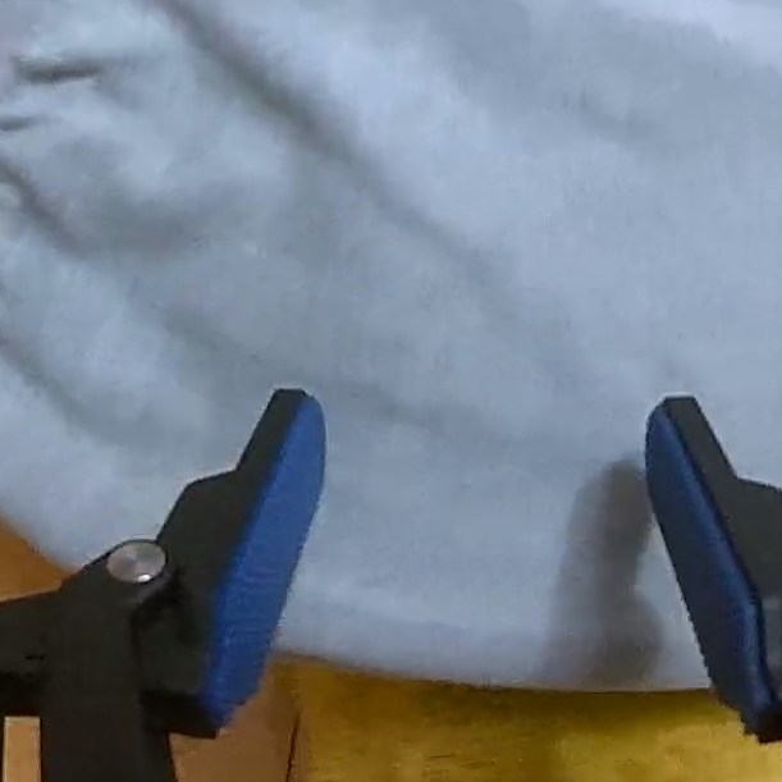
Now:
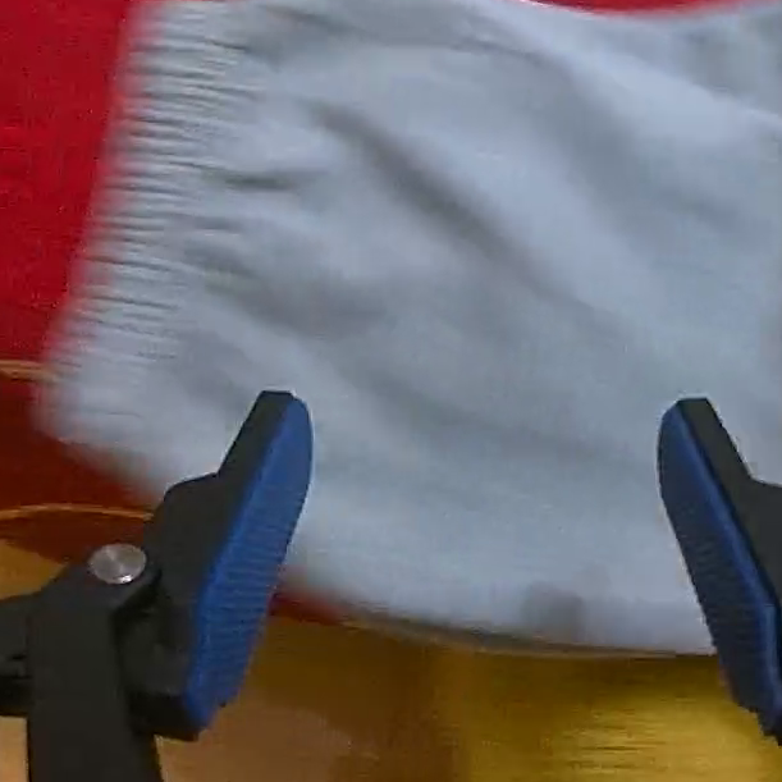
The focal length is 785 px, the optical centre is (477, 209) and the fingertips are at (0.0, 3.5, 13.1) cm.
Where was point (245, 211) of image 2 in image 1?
[37, 106]
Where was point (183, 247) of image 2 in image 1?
out of view
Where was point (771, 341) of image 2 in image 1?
[694, 296]
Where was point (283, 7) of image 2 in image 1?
out of view
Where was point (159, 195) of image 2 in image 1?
out of view
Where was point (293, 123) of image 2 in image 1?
[110, 1]
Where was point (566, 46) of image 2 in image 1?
out of view
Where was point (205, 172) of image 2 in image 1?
[2, 59]
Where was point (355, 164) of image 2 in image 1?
[180, 53]
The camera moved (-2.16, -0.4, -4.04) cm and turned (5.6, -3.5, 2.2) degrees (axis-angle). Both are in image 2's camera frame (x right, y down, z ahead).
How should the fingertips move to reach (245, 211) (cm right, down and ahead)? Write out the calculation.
Same point in image 1: (37, 106)
Lens distortion: too large to triangulate
Depth ≈ 19.0 cm
Right of the camera ≈ -5.8 cm
Down from the camera ≈ 0.1 cm
Offset = (right, down, depth) - fingertips = (-5.8, 0.1, 19.0) - (0.0, 3.5, 13.1) = (-5.8, -3.4, 5.9) cm
Between the fingers? no
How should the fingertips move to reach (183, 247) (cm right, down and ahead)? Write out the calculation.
Same point in image 1: out of view, so can't triangulate
Depth ≈ 17.7 cm
Right of the camera ≈ -7.0 cm
Down from the camera ≈ 0.9 cm
Offset = (right, down, depth) - fingertips = (-7.0, 0.9, 17.7) - (0.0, 3.5, 13.1) = (-7.0, -2.6, 4.6) cm
Between the fingers? no
